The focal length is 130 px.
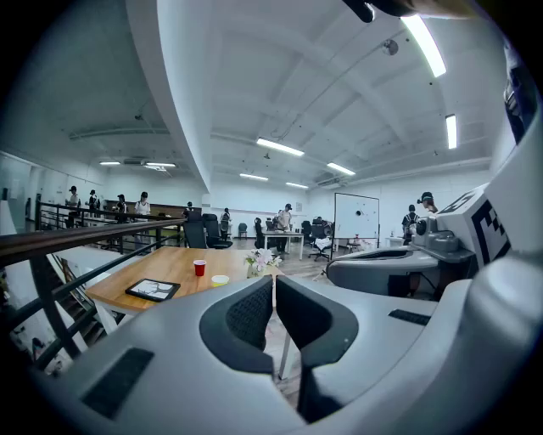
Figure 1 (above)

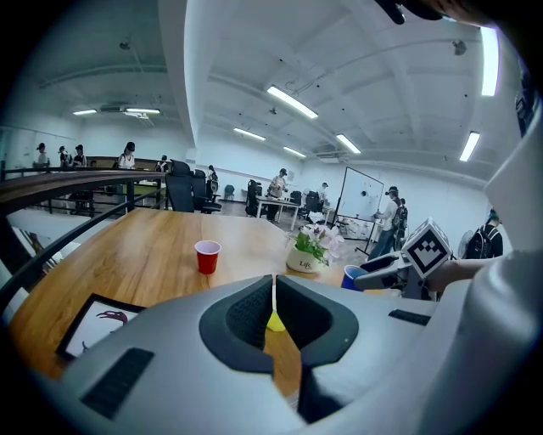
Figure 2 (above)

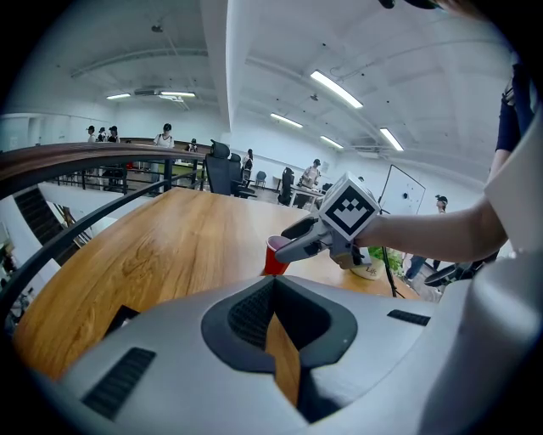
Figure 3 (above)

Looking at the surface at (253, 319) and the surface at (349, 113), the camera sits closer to the surface at (253, 319).
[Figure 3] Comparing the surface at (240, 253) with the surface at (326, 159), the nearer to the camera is the surface at (240, 253).
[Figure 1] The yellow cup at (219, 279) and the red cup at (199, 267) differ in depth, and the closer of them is the yellow cup.
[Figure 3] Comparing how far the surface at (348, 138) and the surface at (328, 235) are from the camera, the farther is the surface at (348, 138).
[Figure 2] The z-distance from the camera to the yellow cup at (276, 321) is 0.2 m.
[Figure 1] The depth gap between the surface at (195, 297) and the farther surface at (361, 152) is 3.7 m.
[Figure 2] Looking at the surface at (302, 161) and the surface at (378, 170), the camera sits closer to the surface at (378, 170).
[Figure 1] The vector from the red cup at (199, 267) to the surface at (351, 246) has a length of 5.3 m.
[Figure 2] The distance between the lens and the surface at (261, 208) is 3.3 m.
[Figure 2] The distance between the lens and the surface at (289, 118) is 3.8 m.
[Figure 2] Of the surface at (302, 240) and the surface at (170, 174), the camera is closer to the surface at (302, 240).
